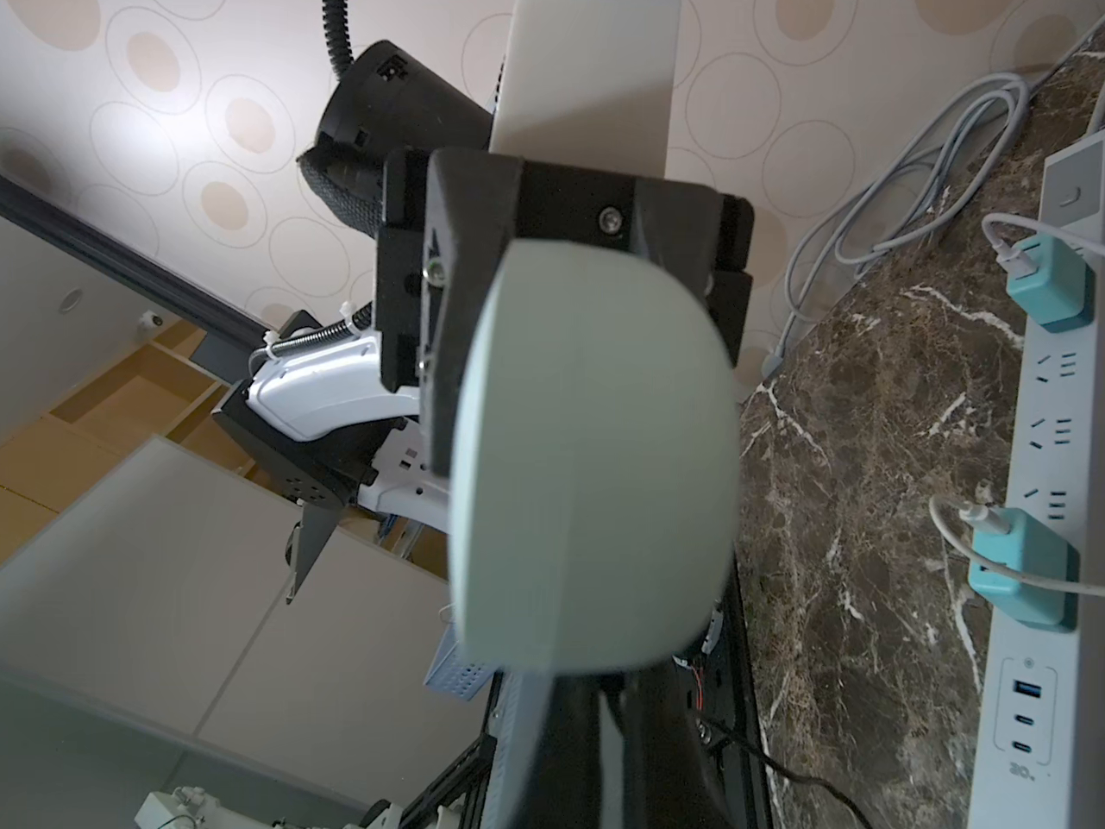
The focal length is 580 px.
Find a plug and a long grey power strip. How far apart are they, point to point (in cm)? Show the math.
Plug: pixel (1055, 292), depth: about 33.6 cm
Long grey power strip: pixel (1043, 774), depth: about 25.8 cm
Offset in the image plane: about 21.5 cm
Depth offset = 33.6 - 25.8 = 7.8 cm
Total distance = sqrt(offset in the image plane^2 + depth offset^2) = sqrt(21.5^2 + 7.8^2) = 22.9 cm
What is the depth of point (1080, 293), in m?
0.344
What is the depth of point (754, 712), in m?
0.461
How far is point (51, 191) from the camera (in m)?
0.726
